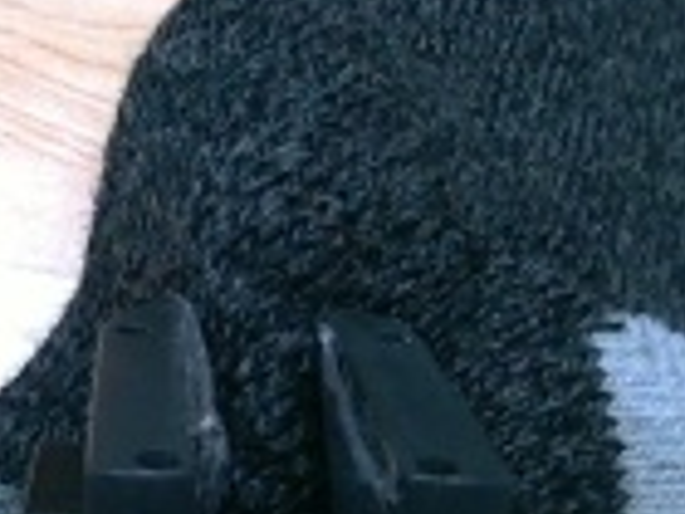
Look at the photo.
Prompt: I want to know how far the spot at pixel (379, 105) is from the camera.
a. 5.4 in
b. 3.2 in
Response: a. 5.4 in

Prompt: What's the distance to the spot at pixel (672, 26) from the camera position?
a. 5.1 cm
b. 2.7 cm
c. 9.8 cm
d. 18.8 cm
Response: d. 18.8 cm

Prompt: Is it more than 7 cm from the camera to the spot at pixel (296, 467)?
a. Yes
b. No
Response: a. Yes

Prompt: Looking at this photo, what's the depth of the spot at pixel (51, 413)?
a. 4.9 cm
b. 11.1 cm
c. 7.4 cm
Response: b. 11.1 cm

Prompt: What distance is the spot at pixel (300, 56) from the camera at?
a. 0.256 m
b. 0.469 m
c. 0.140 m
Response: c. 0.140 m

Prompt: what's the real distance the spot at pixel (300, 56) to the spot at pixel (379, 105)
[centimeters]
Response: 1.2 cm.

